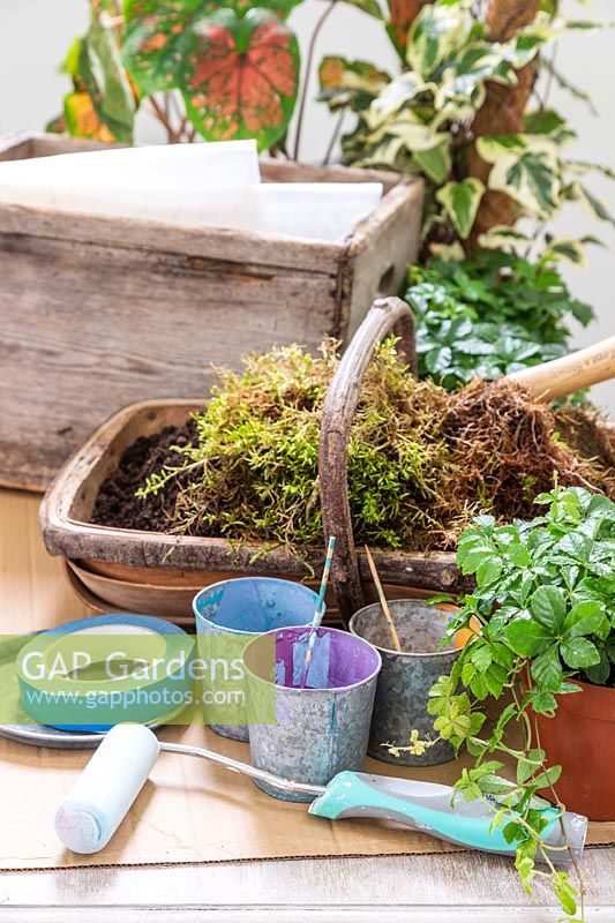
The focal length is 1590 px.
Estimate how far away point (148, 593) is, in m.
1.10
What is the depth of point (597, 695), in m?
0.91
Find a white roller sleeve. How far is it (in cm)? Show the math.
Pixel: (106, 788)
Edges: (68, 848), (145, 727)
Size in the image = √((145 − 68)² + (848 − 727)²) = 143 px
Physical size ≈ 8.3 cm
Distance from the camera = focal length × physical size / size in the image = 1590 × 8.3 / 143 = 92.3 cm
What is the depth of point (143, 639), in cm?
106.6
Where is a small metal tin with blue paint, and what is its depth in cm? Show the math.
Pixel: (313, 708)
Edges: (297, 798), (322, 628)
Size in the image = √((322 − 297)² + (798 − 628)²) = 172 px
Physical size ≈ 10.4 cm
Distance from the camera = focal length × physical size / size in the image = 1590 × 10.4 / 172 = 96.1 cm
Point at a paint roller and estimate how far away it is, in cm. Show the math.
Pixel: (332, 798)
Edges: (79, 780), (586, 826)
Size in the image = √((586 − 79)² + (826 − 780)²) = 509 px
Physical size ≈ 29.9 cm
Distance from the camera = focal length × physical size / size in the image = 1590 × 29.9 / 509 = 93.4 cm
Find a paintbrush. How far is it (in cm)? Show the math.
Pixel: (317, 612)
Edges: (301, 688), (334, 537)
Size in the image = √((334 − 301)² + (688 − 537)²) = 155 px
Physical size ≈ 9.6 cm
Distance from the camera = focal length × physical size / size in the image = 1590 × 9.6 / 155 = 98.5 cm
